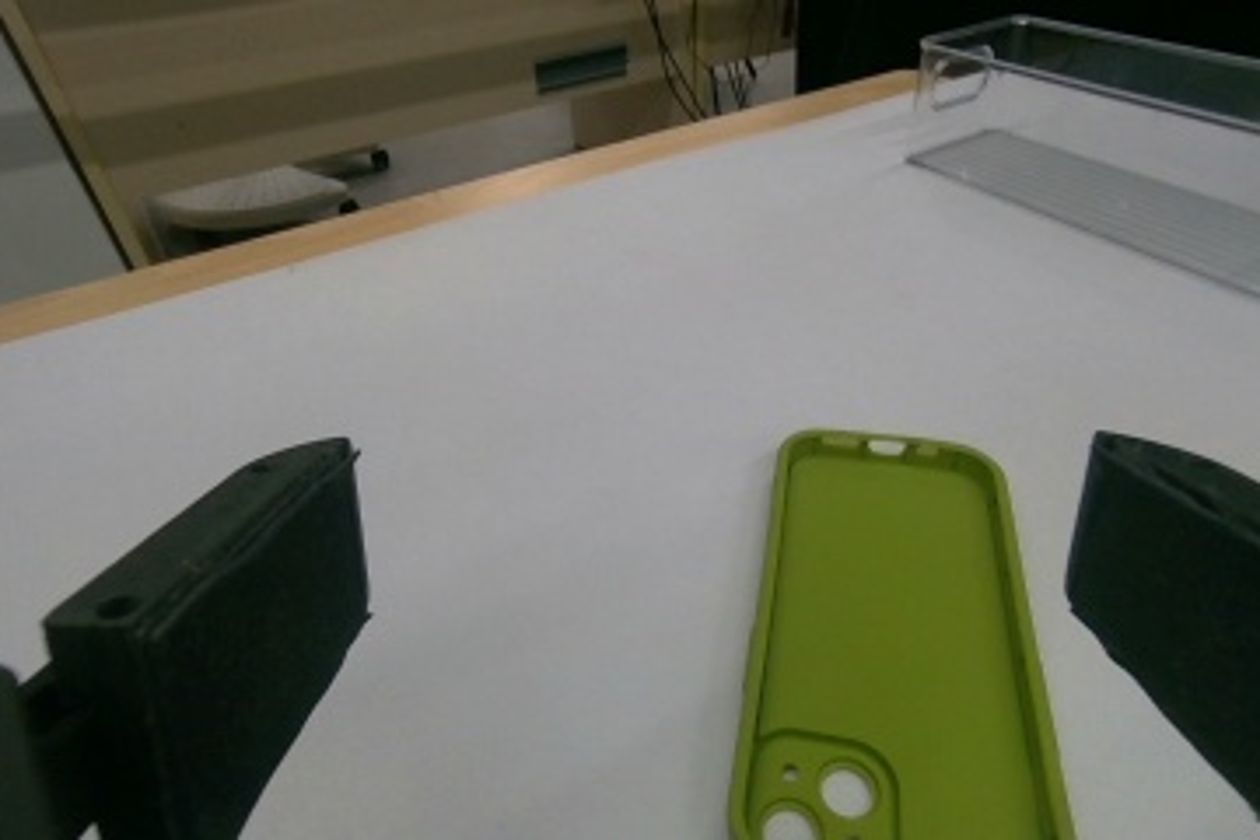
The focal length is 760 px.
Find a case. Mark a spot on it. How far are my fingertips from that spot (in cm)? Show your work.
Where the fingertips would meet: at (699, 470), depth ≈ 11.4 cm
Case: at (894, 638), depth ≈ 22.0 cm
Ahead = object depth - fingertip depth = 22.0 - 11.4 = 10.6 cm
Right of the fingertips ≈ 6.6 cm
Down from the fingertips ≈ 5.6 cm
Straight-line distance = sqrt(ahead^2 + right^2 + down^2) = sqrt(10.6^2 + 6.6^2 + 5.6^2) = 13.7 cm
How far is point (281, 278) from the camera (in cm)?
40.8
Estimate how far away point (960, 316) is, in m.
0.35
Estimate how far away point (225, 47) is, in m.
1.21
